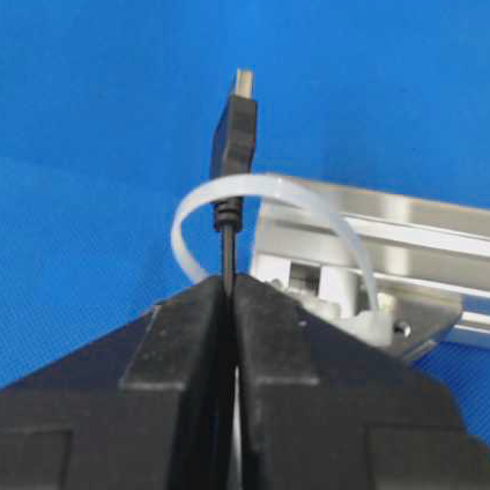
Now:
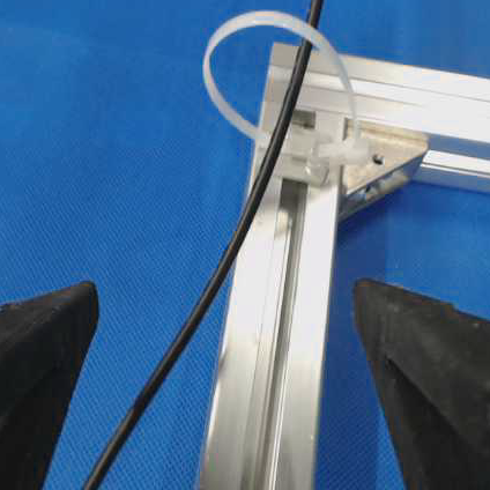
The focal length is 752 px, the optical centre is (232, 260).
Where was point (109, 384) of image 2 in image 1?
out of view
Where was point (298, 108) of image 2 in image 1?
[299, 261]
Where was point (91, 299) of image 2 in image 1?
on the gripper
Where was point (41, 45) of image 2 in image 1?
out of view
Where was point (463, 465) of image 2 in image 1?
on the gripper
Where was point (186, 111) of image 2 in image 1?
[159, 253]
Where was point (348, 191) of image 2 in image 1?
hidden
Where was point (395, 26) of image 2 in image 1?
[407, 136]
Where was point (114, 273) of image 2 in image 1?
hidden
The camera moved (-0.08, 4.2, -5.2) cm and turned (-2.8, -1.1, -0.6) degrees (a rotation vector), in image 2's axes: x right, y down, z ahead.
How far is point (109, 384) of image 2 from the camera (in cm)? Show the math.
Match in image 1: out of view, so can't triangulate
Estimated depth ≈ 22.5 cm
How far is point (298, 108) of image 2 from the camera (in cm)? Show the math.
Match in image 1: (299, 261)
Lens distortion: small
Corrected for the turn = (299, 261) rotated by (2.8, 1.1, 0.6) degrees = (314, 225)
Shift in y = 225 - 108 = 117 px
Pixels from centre = 225 - 260 = -35 px
Depth = (focal length × move down - pixels from centre × move ahead) / shift = (752 × 4.2 - (-35) × (-5.2)) / 117 = (3158.4 - 182) / 117 = 2976.4 / 117 = 25.4 cm
